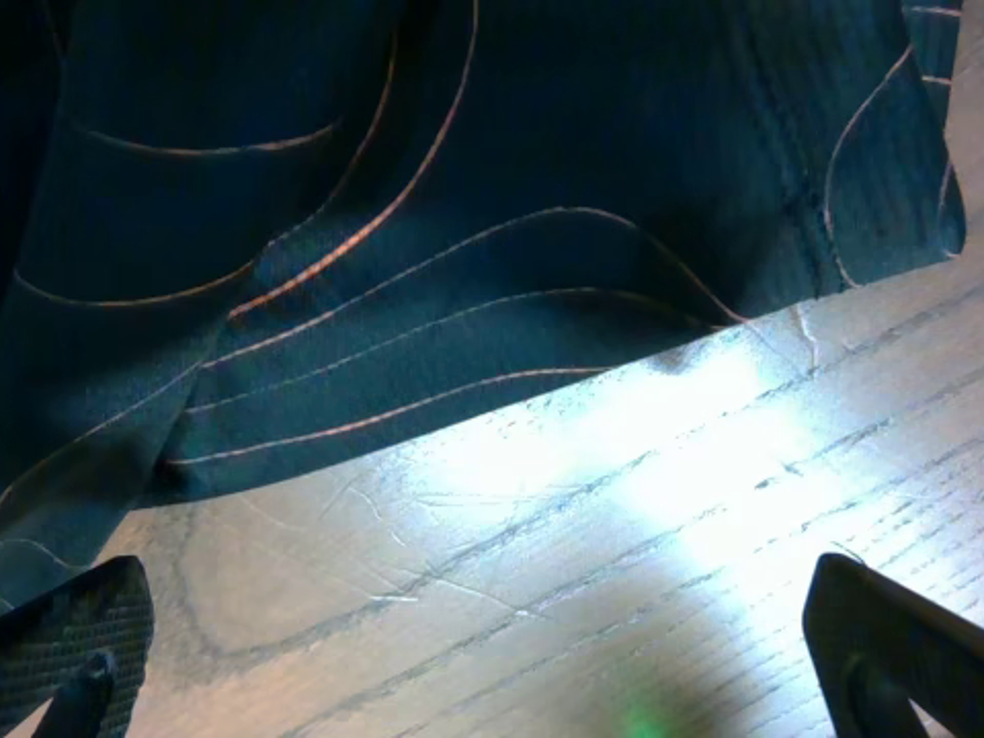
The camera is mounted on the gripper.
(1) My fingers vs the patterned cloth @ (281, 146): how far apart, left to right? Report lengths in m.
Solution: Left by 0.023 meters
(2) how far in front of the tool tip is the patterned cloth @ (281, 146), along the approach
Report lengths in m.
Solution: Roughly 0.011 meters
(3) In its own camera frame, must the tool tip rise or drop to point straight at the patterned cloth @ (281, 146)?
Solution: Up
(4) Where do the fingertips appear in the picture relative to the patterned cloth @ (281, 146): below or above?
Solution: Below
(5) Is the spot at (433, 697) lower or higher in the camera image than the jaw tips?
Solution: Lower
